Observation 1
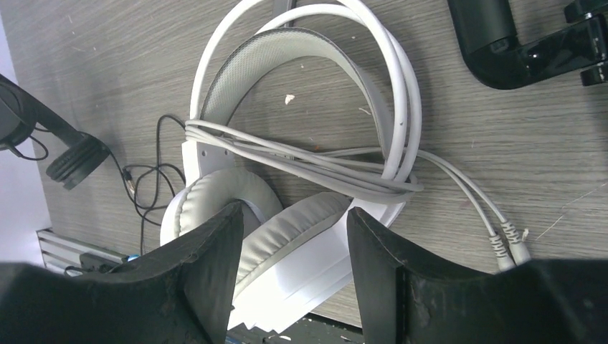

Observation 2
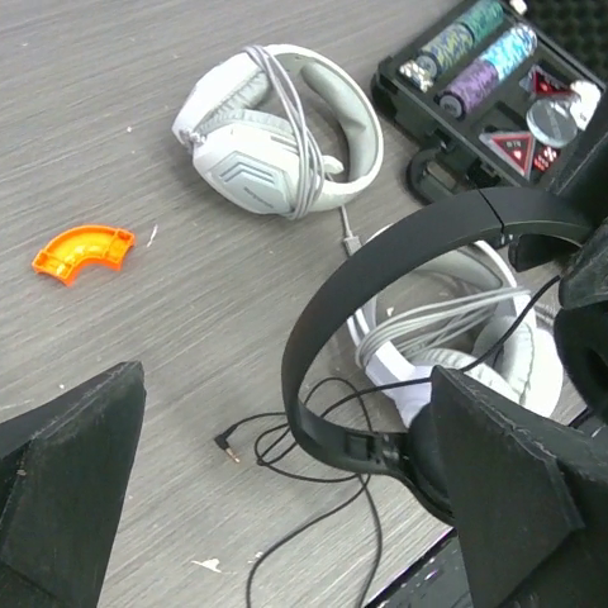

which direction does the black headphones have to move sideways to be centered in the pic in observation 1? right
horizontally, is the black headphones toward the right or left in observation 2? right
